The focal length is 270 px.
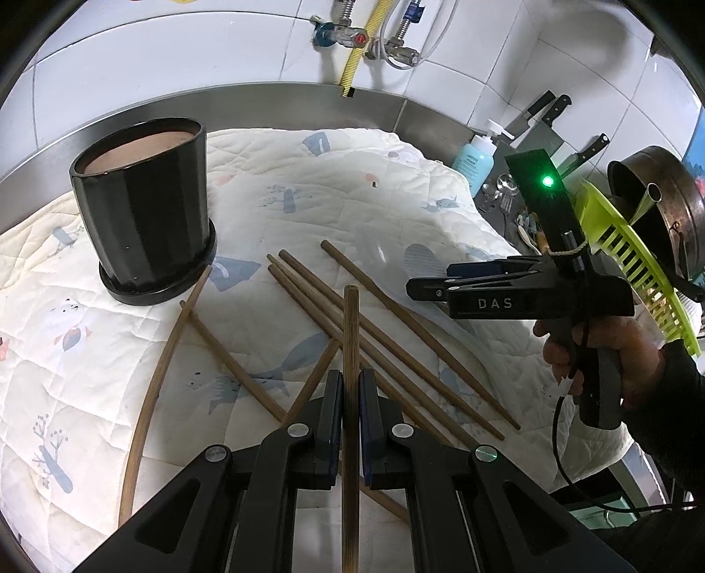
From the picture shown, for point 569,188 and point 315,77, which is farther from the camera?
point 569,188

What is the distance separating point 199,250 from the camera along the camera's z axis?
0.601 feet

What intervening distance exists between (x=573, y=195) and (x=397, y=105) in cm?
50.7

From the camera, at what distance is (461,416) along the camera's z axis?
0.180m

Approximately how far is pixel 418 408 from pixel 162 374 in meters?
0.174

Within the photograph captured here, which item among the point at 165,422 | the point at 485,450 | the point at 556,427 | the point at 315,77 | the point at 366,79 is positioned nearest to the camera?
the point at 485,450

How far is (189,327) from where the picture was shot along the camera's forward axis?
16.5 cm

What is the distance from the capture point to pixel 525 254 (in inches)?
15.80

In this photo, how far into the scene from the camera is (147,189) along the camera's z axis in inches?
4.24

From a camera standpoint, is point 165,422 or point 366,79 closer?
point 165,422

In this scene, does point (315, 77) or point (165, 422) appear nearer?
point (165, 422)

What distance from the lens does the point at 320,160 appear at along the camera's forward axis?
1.151 ft

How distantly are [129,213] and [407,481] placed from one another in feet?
0.602

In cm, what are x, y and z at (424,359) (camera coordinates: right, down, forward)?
(5.6, 4.1, 20.3)

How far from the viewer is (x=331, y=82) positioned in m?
0.334

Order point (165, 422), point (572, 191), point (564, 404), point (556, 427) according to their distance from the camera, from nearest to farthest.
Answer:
point (165, 422) → point (556, 427) → point (564, 404) → point (572, 191)

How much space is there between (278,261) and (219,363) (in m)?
0.104

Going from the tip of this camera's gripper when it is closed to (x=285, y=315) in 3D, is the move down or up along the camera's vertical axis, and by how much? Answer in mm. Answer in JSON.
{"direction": "up", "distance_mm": 28}

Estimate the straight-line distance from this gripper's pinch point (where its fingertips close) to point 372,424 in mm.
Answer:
47

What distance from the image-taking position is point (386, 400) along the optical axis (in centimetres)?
10.1

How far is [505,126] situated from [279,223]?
68.8 cm

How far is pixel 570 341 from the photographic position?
0.480ft

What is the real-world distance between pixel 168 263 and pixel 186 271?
2.1 cm

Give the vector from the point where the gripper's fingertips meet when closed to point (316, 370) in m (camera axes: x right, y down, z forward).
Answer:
(-0.022, 0.005, 0.034)

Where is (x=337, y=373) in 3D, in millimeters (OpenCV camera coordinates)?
(-7, 30, 117)

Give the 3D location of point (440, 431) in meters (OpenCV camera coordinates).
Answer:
(0.061, 0.088, 0.168)

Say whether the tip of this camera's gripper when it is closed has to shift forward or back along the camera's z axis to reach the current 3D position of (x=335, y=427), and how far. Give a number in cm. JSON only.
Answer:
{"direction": "back", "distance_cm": 4.5}
